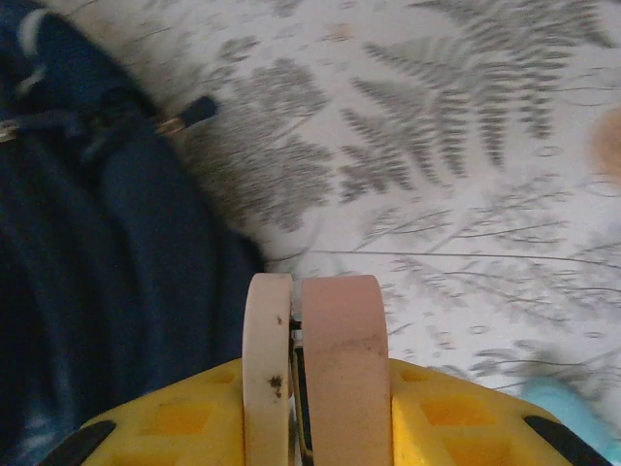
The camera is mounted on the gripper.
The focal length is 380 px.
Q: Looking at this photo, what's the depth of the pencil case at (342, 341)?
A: 6.9 cm.
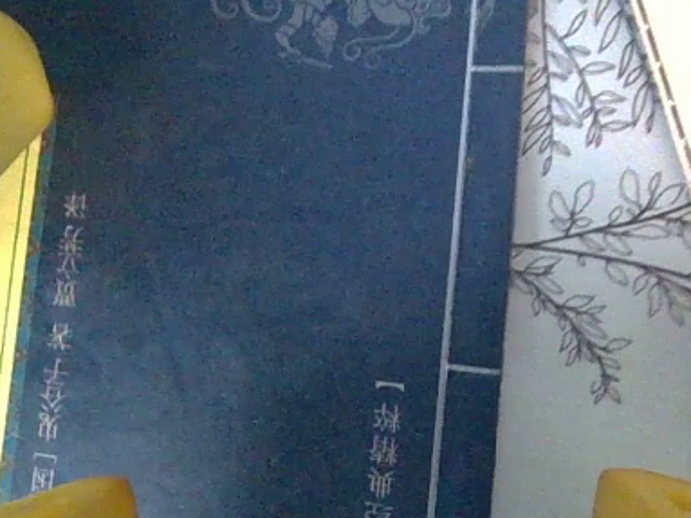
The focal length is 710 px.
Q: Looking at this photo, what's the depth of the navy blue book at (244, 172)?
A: 12.8 cm.
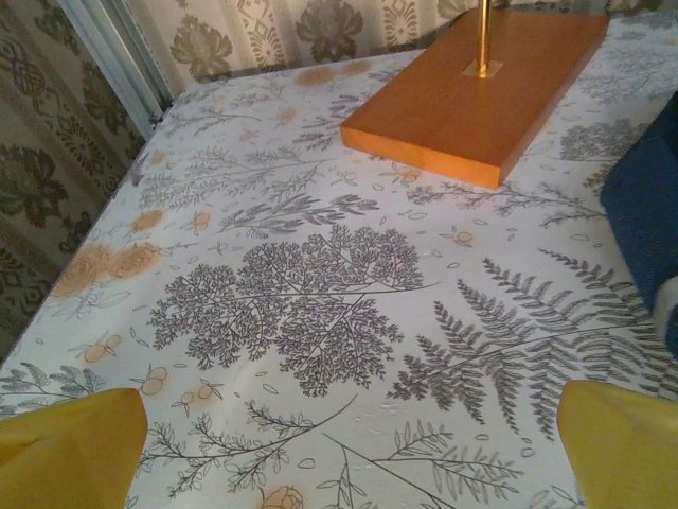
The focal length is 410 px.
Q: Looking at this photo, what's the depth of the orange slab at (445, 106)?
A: 29.1 cm.
